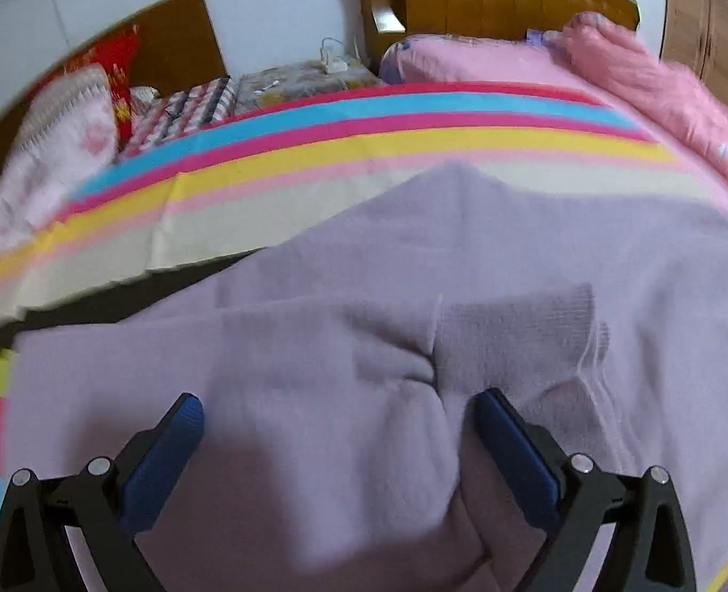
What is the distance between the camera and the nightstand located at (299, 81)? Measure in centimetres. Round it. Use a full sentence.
The camera sees the nightstand located at (299, 81) at a depth of 98 centimetres.

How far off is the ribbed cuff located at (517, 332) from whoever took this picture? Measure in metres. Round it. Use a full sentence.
From where the picture was taken, the ribbed cuff located at (517, 332) is about 0.11 metres away.

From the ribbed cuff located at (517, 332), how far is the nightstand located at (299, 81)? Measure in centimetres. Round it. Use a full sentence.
The ribbed cuff located at (517, 332) and the nightstand located at (299, 81) sit about 120 centimetres from each other.

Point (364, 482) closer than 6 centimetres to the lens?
no

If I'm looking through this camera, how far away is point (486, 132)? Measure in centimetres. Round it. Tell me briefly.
From the lens, point (486, 132) is about 29 centimetres away.

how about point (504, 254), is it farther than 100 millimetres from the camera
yes

